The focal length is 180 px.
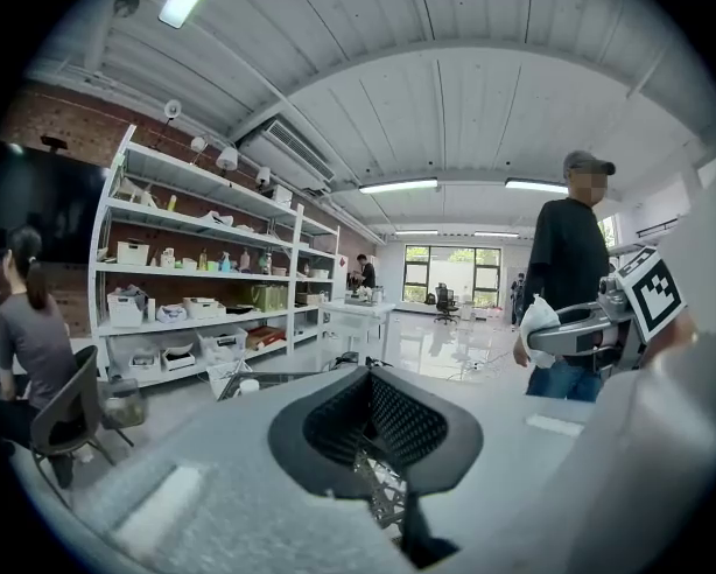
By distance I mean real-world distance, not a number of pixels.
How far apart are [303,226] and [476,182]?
8.724ft

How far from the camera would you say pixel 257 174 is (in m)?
2.003

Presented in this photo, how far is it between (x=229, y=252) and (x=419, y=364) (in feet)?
9.052

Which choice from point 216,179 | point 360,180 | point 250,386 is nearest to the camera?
point 250,386

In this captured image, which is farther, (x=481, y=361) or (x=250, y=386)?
(x=481, y=361)

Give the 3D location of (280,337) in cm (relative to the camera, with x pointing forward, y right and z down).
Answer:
(214.2, -100.3, 66.0)

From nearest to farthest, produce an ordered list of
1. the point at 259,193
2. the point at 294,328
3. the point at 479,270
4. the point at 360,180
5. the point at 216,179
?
the point at 216,179
the point at 259,193
the point at 294,328
the point at 360,180
the point at 479,270

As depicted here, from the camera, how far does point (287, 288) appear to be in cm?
210.4

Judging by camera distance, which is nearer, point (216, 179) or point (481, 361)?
point (216, 179)

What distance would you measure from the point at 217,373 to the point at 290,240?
7.023 feet

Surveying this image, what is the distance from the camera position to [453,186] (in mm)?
2544

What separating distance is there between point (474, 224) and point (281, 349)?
4.698m

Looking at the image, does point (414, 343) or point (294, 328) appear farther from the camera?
point (414, 343)

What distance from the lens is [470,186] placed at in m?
2.411

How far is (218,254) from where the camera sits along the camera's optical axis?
1.733 meters

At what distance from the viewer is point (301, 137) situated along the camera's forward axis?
177.4 centimetres

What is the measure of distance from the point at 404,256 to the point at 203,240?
540.0cm

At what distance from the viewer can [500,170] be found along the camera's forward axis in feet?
5.914

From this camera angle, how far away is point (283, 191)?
6.142 feet

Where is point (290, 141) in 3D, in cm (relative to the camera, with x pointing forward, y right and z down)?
(161.4, -79.0, -167.5)

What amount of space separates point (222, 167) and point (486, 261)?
669.5cm

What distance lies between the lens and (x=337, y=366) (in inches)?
70.29

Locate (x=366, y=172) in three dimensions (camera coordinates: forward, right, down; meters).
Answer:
(2.552, 0.134, -1.875)
